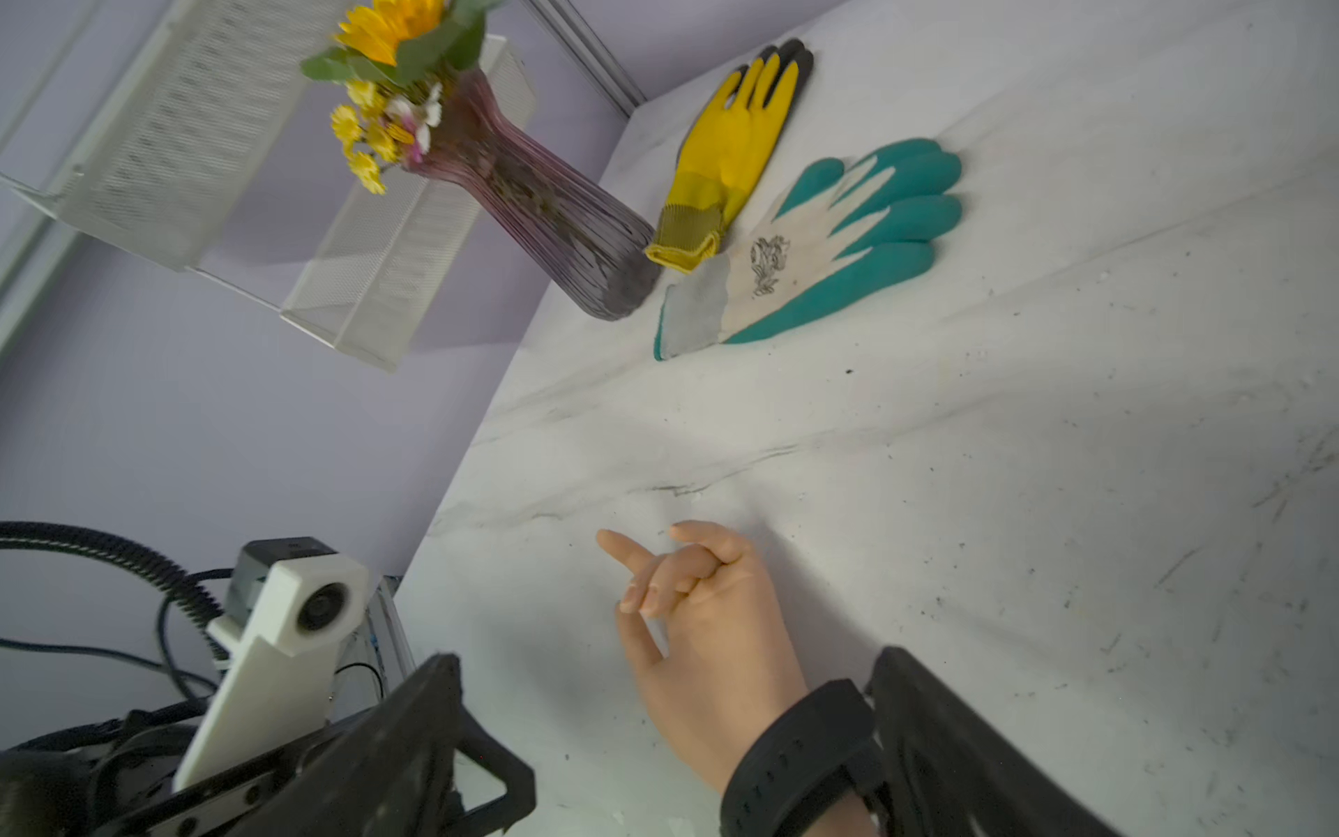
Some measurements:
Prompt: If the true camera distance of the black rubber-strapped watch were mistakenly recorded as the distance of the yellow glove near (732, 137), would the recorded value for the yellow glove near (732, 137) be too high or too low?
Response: too low

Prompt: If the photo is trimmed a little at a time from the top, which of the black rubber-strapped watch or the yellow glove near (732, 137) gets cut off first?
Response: the yellow glove

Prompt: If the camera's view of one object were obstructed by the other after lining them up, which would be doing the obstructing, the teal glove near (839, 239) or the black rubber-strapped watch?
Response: the black rubber-strapped watch

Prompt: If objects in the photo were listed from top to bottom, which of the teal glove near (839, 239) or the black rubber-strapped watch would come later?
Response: the black rubber-strapped watch

